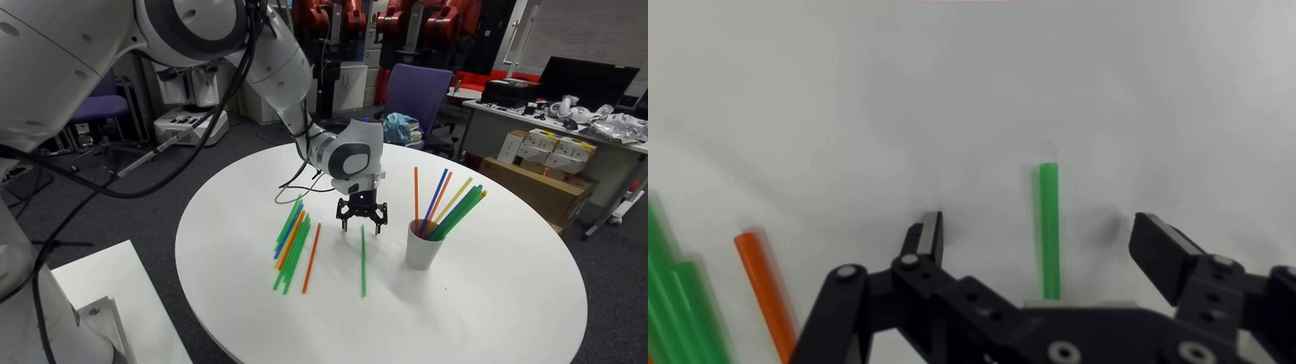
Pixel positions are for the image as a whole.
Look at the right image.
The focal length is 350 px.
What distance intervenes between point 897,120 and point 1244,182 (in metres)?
0.160

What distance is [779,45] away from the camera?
0.414 ft

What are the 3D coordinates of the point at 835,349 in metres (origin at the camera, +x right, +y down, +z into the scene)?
(-0.029, 0.037, 0.075)

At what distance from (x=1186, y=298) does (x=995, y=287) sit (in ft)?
0.314

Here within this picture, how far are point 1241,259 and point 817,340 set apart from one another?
7.85 inches

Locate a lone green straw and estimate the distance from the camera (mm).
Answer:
(1048, 227), 160 mm

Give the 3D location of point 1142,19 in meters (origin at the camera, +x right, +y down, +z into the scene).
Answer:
(0.067, -0.062, 0.132)

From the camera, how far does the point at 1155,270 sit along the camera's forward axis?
5.43 inches

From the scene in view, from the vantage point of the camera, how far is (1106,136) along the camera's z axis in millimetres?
148

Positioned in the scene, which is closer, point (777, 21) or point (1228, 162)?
point (777, 21)

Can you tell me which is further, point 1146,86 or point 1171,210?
point 1171,210

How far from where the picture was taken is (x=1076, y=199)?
0.516 feet

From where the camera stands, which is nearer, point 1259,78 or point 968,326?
point 968,326

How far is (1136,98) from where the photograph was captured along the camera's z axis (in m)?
0.143

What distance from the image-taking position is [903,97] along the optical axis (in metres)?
0.136

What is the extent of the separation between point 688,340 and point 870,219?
10.7 centimetres

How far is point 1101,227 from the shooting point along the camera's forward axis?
16.4 centimetres

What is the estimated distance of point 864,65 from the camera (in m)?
0.131
